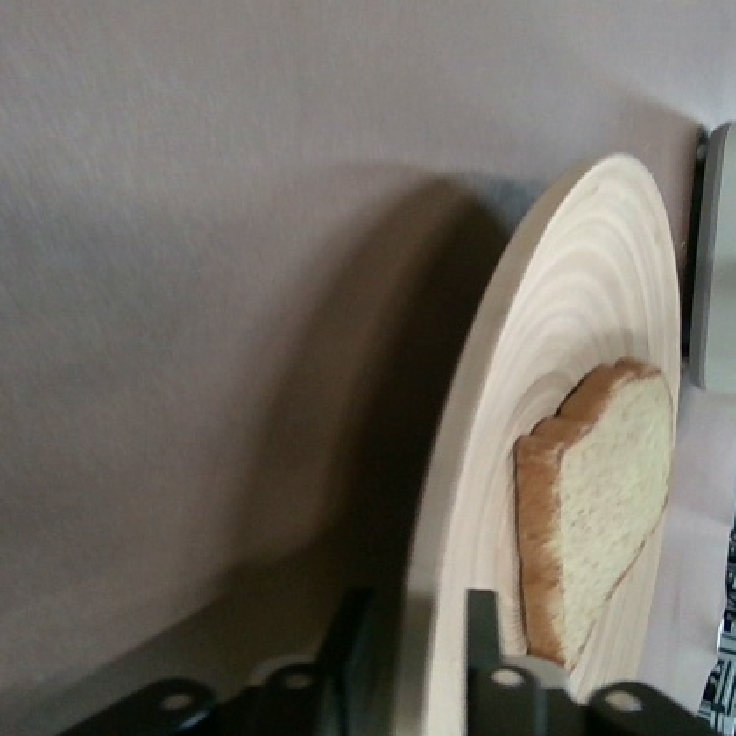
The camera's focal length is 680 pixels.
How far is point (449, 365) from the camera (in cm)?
24.2
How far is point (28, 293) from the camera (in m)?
0.11
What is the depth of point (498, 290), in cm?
17.8
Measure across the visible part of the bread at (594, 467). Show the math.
Real size ≈ 12.0 cm
Edge pixels: (594, 370), (594, 624)
Apparent size = 624 - 370 = 254 px
